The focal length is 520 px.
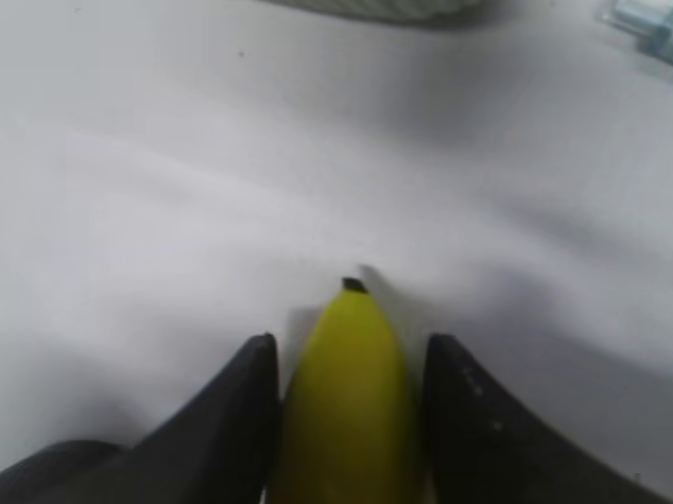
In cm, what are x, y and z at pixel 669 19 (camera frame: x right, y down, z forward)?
(6.8, -4.7, 10.5)

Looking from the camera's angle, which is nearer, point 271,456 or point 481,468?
point 481,468

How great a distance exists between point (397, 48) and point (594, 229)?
0.197ft

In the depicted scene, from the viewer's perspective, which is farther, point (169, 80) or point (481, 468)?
point (169, 80)

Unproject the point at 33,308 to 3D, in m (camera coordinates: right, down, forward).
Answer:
(-0.088, 0.016, 0.154)

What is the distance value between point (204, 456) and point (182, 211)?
0.080 m

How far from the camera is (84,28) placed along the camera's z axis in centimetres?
14.3

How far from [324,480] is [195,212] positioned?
2.94 inches

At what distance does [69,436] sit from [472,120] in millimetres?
140

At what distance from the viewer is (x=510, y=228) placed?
0.384ft

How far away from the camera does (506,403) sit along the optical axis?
8.8 centimetres

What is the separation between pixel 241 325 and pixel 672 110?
109mm

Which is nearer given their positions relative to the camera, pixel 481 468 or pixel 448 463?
pixel 481 468

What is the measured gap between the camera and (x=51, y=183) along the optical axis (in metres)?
0.150

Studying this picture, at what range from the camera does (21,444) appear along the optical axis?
158 mm

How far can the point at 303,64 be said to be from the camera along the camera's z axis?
12.7 centimetres

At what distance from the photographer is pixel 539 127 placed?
0.114 m

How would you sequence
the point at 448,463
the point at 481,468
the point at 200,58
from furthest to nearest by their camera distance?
the point at 200,58 → the point at 448,463 → the point at 481,468

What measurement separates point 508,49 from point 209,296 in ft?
0.309

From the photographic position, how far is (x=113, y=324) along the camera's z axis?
0.147 meters

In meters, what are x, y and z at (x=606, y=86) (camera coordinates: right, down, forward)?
(0.057, -0.035, 0.110)

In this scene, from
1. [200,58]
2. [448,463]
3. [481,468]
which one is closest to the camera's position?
[481,468]

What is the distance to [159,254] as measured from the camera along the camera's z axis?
142mm
